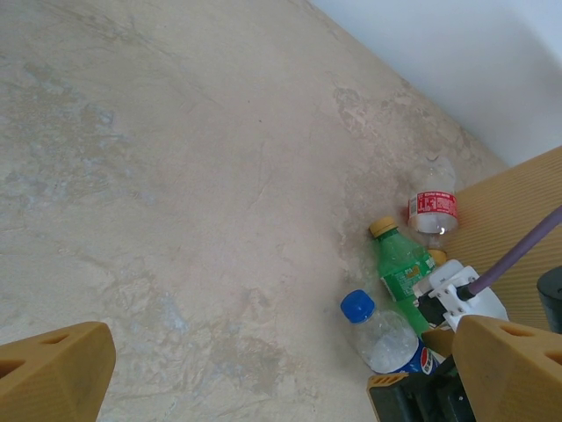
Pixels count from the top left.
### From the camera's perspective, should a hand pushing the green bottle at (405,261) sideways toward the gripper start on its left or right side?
right

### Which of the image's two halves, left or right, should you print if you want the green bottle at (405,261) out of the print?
left

